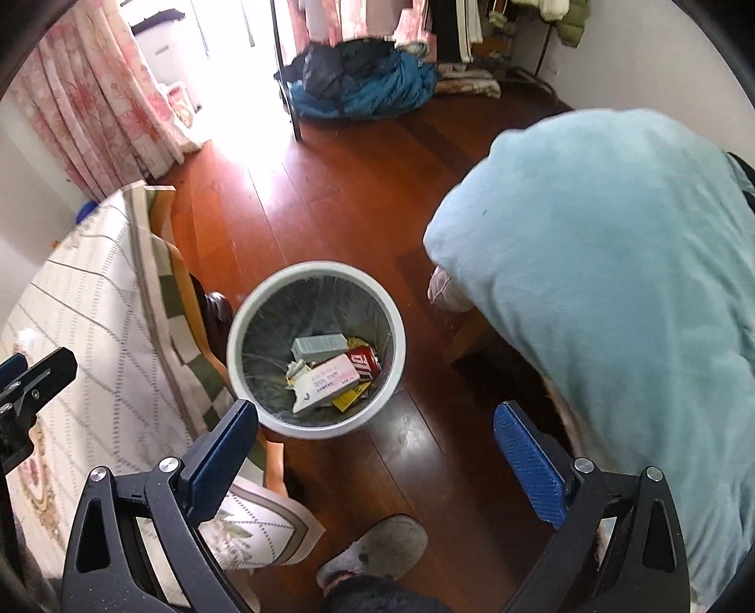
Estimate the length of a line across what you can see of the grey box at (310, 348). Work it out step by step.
True size ≈ 11.1 cm
Edge pixels: (291, 351), (348, 344)
Size in the image = √((348 − 291)² + (351 − 344)²) = 57 px
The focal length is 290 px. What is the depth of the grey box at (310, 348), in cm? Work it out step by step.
Depth = focal length × true size ÷ size in the image = 290 × 11.1 ÷ 57 = 56.5 cm
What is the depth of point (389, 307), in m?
0.389
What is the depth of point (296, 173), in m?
0.860
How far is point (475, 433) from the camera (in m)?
0.571
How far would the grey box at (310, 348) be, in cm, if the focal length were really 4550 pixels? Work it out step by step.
Depth = focal length × true size ÷ size in the image = 4550 × 11.1 ÷ 57 = 886.1 cm
